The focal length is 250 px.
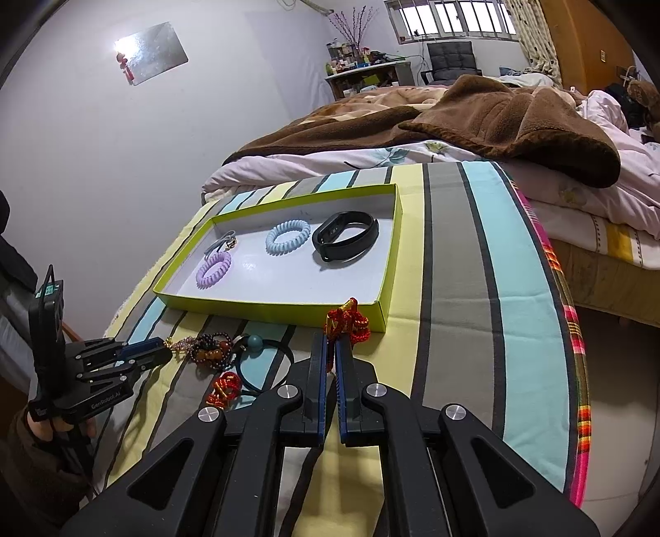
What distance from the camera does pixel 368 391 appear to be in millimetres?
75

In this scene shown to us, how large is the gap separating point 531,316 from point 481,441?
12.6 cm

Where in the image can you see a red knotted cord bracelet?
[347, 322]

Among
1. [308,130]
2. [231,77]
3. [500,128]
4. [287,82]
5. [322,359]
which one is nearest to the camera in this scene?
[322,359]

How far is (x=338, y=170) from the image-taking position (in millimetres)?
535

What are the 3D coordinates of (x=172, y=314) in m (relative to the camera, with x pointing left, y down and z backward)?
(0.195, 0.046, -0.273)

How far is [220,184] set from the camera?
0.734 meters

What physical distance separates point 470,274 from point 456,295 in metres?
0.023

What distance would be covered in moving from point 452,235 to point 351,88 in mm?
2558

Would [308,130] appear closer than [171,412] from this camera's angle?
No

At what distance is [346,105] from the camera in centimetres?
88.9

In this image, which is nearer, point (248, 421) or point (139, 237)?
point (248, 421)

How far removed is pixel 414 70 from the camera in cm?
173.0

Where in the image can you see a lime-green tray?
(388, 285)

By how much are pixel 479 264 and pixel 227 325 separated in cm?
23.0

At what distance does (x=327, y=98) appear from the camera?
197.9 centimetres

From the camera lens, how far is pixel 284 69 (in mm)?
1518

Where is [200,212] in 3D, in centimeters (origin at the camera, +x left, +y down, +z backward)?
(28.0, -14.3, -49.3)

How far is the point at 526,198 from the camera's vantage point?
1.153ft
